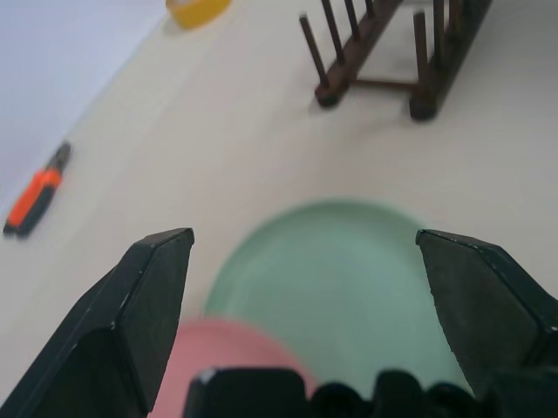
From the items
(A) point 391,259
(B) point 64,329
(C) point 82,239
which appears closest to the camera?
(B) point 64,329

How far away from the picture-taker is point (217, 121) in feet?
1.296

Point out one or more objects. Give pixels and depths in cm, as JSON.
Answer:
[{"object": "green plate", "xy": [349, 279], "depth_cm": 23.9}]

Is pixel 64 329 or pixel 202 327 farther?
pixel 202 327

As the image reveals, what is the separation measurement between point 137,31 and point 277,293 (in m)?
0.562

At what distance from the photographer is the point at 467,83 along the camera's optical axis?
282 mm

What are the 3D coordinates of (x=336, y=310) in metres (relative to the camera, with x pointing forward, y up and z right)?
(0.231, -0.066, 0.039)

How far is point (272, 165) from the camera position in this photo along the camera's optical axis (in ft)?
1.065

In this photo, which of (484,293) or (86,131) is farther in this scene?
(86,131)

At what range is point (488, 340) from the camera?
0.071 metres

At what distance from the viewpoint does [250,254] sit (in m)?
0.279

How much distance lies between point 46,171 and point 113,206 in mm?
153

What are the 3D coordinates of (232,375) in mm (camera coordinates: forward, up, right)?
(51, -24, -7)

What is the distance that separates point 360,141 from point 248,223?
12.0cm

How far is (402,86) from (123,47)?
1.628 ft

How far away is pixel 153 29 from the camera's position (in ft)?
1.988

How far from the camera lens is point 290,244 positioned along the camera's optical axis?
0.887ft

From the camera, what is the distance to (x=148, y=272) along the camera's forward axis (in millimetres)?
70
